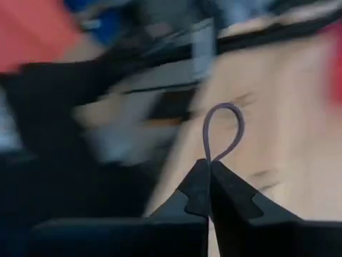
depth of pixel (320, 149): 34.3 centimetres
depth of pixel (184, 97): 59.2 centimetres
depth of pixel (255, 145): 39.8 centimetres
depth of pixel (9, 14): 134.4 centimetres
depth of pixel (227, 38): 70.2 centimetres
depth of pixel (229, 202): 7.2 centimetres
